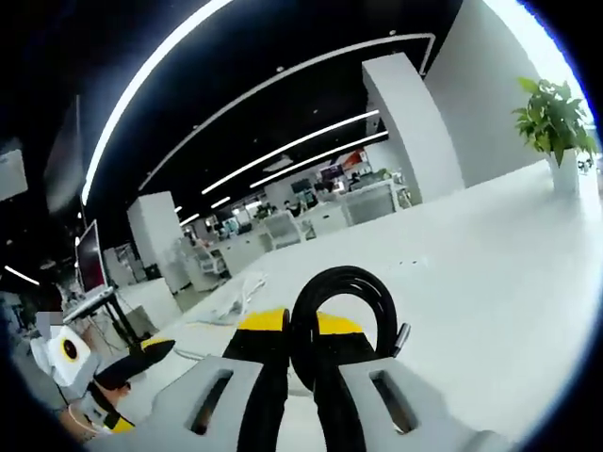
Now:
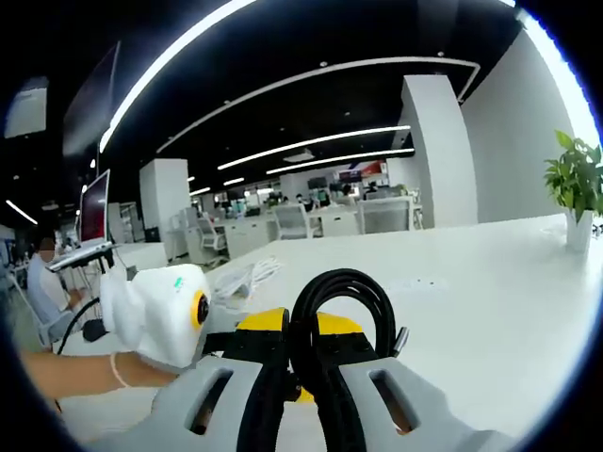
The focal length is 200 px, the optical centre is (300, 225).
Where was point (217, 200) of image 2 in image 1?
[208, 224]
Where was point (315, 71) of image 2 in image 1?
[273, 77]
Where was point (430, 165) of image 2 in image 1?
[405, 144]
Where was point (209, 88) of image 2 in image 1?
[176, 116]
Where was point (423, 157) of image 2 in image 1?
[397, 138]
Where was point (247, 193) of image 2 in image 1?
[236, 211]
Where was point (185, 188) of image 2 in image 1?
[174, 219]
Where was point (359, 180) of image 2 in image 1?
[341, 174]
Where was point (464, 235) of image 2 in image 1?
[449, 205]
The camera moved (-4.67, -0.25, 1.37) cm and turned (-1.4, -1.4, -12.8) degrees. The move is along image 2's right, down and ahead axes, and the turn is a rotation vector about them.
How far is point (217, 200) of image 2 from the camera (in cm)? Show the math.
In image 1: (208, 224)
Lens distortion: too large to triangulate
Depth by eye ≈ 529.5 cm
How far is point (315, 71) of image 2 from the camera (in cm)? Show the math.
In image 1: (273, 77)
Lens distortion: too large to triangulate
Depth by eye ≈ 212.9 cm
